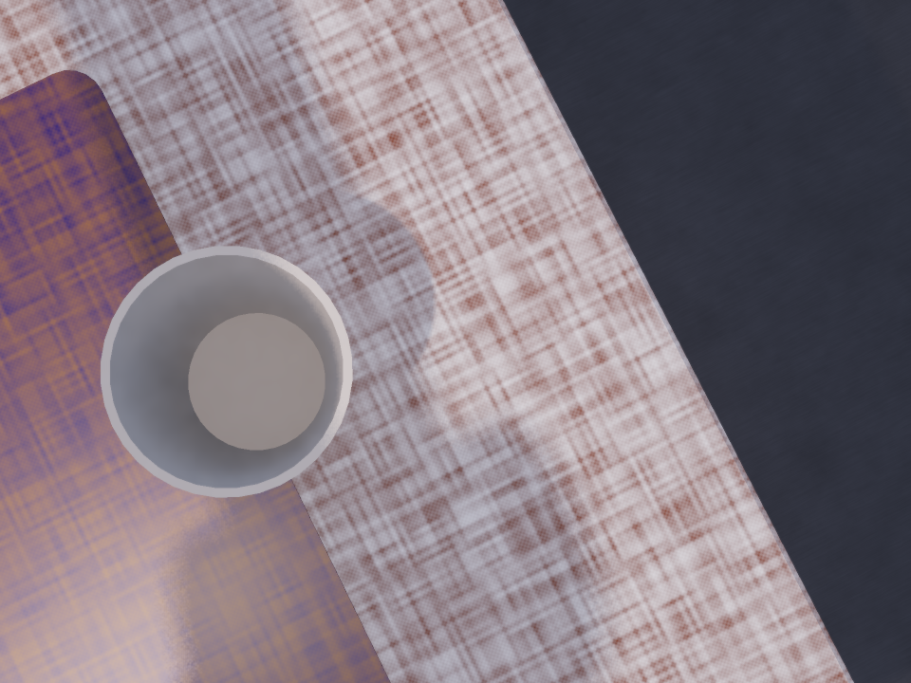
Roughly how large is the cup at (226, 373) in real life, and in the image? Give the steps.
Real span ≈ 8.1 cm
Endpoints: (226, 246), (226, 496)
Span in the image = 496 - 246 = 250 px
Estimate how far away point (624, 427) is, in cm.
64.0
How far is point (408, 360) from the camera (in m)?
0.642
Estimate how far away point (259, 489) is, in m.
0.549
